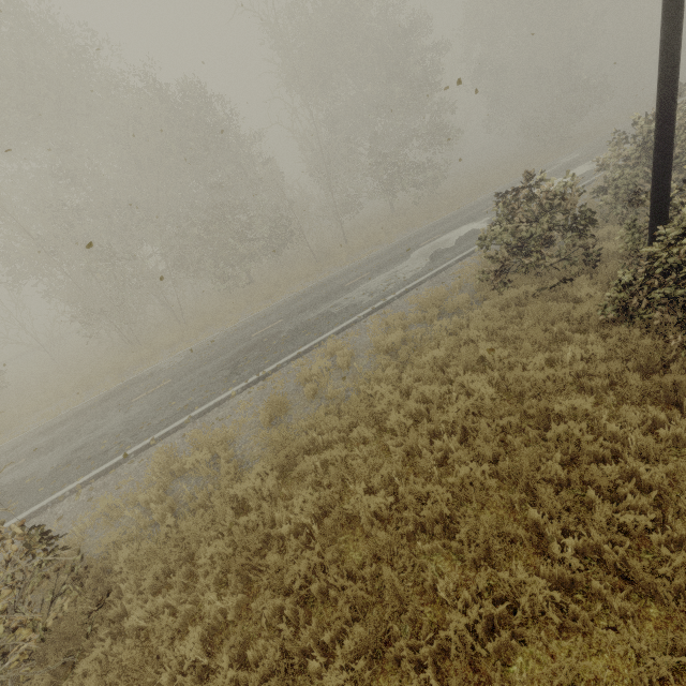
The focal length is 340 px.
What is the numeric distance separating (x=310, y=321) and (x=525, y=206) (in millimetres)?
8174

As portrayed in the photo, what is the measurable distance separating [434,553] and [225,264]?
22.6 metres

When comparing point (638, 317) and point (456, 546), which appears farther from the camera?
point (638, 317)

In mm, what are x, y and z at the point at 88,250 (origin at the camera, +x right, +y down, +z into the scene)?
(-13603, -4954, 18328)

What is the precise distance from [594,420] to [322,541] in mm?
4828

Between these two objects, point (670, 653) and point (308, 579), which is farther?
point (308, 579)

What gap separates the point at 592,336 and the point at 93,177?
2295 centimetres

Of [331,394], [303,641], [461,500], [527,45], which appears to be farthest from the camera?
[527,45]

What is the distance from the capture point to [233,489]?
7004 millimetres

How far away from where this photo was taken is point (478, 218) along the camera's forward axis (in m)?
18.9

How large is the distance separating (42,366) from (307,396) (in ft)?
87.9

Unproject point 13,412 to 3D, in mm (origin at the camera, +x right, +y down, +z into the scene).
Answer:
(-17192, 3606, 17891)

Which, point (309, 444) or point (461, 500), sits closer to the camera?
point (461, 500)

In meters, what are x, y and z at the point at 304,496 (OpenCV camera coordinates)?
(-0.66, 2.68, 5.98)

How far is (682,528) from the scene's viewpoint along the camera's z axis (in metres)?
3.77

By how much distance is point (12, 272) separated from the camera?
2058cm

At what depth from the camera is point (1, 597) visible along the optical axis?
14.9ft

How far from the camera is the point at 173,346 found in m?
18.6

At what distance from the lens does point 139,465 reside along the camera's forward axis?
9.11m

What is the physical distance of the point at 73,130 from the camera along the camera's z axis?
1695 cm

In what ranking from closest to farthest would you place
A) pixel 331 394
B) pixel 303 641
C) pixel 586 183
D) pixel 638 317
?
pixel 303 641 → pixel 638 317 → pixel 331 394 → pixel 586 183

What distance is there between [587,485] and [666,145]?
19.3 ft
